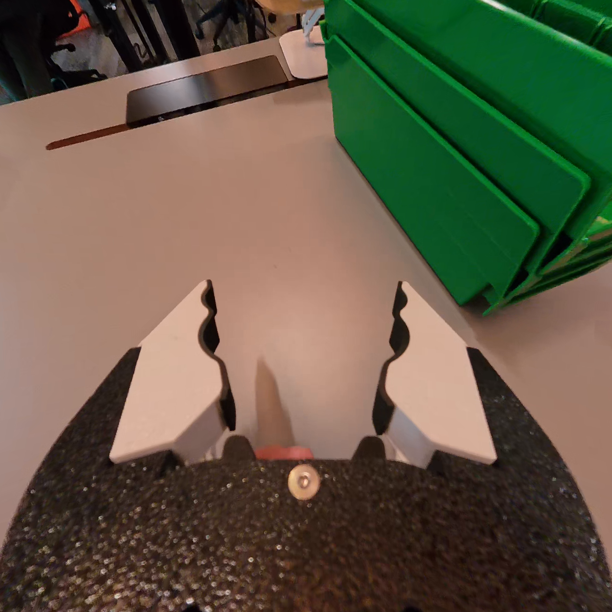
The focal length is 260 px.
Which object lies further away from the lens, point (606, 132) or point (392, 249)?
=> Point (392, 249).
Quick one: depth of point (47, 295)?
=> Roughly 261 millimetres.
If I'm looking through this camera, how far away is point (335, 265)?
=> Roughly 246 millimetres.
Taking depth into account, what's the distance between point (392, 249) and point (441, 172)?
=> Roughly 87 millimetres.
Could you check if point (441, 172) is closer to the camera than 400 millimetres?
=> Yes.
Say how far point (335, 265) is from point (47, 295).
=> Roughly 293 millimetres.
dist point (496, 296) to point (314, 444)?
=> Roughly 165 millimetres.
